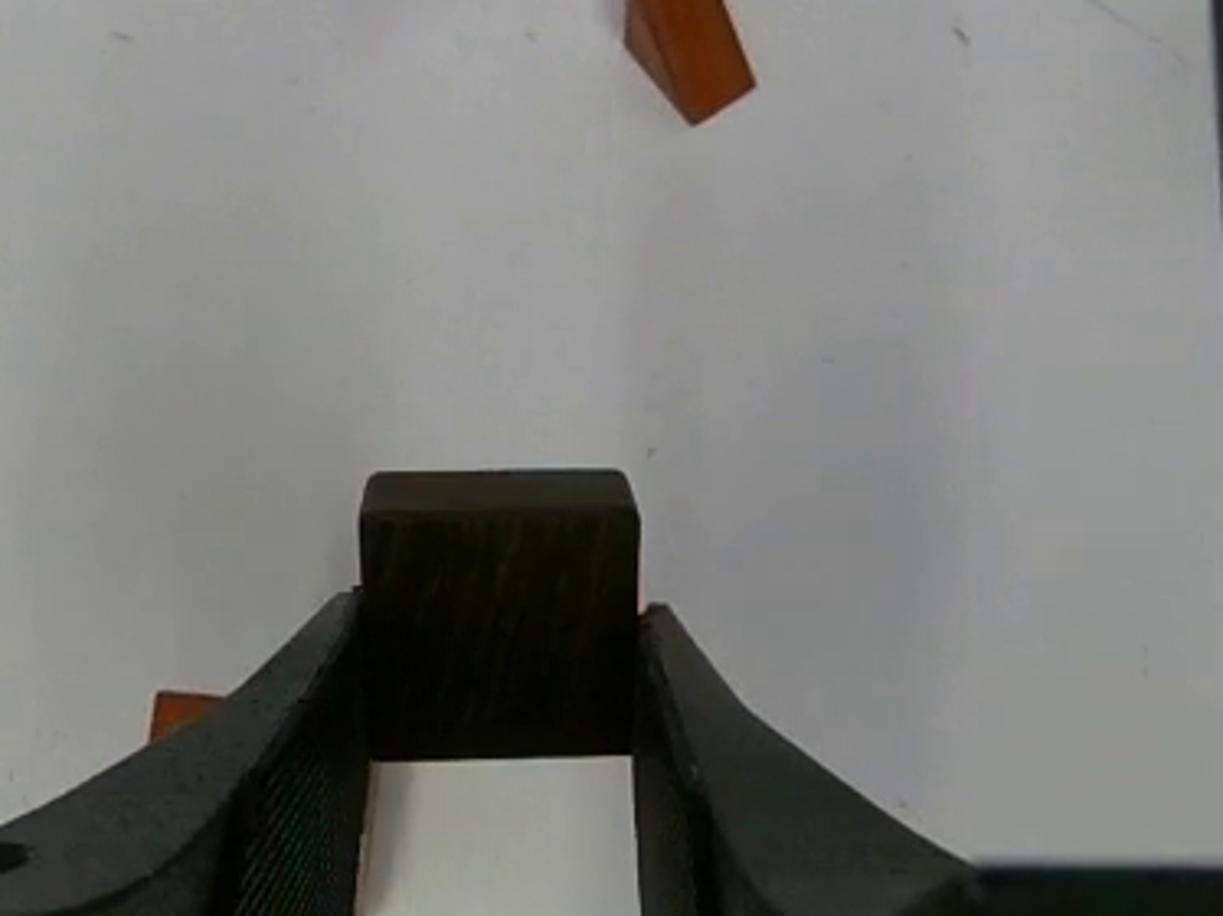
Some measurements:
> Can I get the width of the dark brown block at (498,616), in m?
0.030 metres, roughly.
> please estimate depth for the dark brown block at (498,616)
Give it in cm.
That's 14.2 centimetres.
